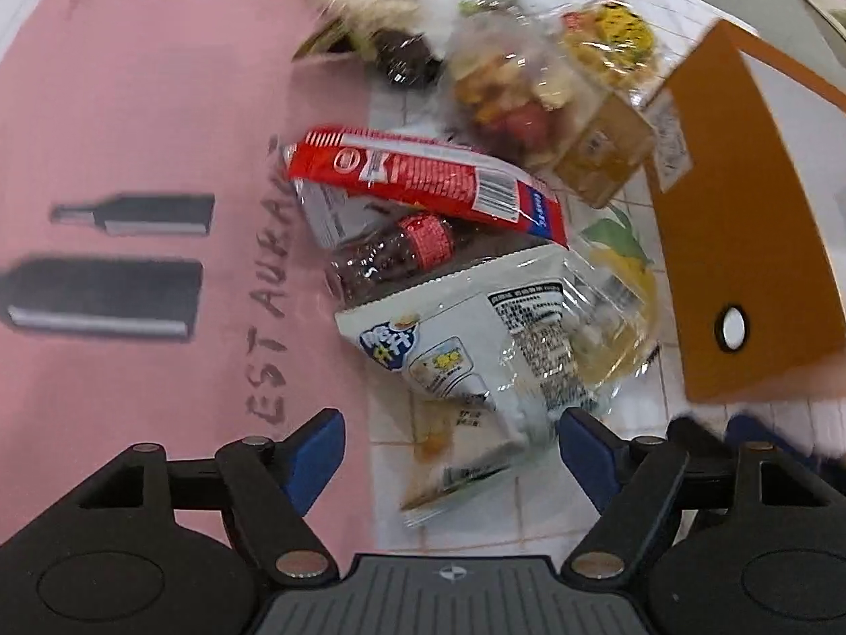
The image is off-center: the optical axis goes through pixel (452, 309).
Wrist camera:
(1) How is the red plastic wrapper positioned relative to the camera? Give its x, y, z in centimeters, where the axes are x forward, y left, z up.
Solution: 22.9, 0.9, 5.7
